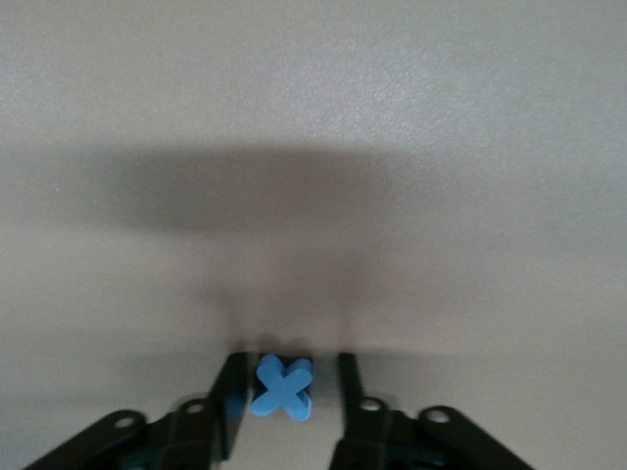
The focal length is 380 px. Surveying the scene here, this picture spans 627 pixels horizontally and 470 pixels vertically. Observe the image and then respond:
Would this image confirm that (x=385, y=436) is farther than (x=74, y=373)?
No

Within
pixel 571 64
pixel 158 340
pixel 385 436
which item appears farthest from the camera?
pixel 158 340

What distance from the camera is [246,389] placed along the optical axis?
0.514 feet

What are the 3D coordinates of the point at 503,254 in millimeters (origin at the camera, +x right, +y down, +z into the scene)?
(70, 7, 141)

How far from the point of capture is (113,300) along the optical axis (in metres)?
0.147

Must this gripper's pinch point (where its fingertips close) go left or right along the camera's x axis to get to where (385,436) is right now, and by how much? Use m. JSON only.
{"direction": "right", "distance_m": 0.029}

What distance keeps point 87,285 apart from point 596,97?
197mm

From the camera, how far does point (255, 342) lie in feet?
0.495

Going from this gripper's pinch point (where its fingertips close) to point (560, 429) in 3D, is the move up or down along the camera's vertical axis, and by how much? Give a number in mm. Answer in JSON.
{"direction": "down", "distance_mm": 22}

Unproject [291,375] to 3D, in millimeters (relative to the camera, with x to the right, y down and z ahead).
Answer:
(-9, 54, 146)

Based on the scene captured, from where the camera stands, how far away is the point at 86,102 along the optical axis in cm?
13.1

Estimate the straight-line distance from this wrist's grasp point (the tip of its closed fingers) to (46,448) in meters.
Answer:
0.112

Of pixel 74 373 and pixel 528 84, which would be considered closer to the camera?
pixel 528 84

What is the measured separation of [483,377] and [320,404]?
0.067 m

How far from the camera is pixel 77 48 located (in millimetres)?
127

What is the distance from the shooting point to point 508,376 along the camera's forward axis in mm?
153

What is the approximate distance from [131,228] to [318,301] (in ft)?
0.247

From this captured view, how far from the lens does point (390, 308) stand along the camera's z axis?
147 mm

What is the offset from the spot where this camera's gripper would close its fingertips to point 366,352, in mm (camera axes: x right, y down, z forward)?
(31, -14, -13)

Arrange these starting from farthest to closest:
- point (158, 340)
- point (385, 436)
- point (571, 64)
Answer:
point (158, 340)
point (571, 64)
point (385, 436)

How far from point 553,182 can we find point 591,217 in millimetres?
20

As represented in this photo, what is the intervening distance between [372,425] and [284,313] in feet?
0.183

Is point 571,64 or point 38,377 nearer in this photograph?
point 571,64

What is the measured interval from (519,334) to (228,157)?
130 mm

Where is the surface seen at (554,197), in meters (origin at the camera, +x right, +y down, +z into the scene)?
(0.086, -0.014, 0.136)

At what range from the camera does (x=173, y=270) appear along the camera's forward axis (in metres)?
0.144

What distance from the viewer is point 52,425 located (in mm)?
161
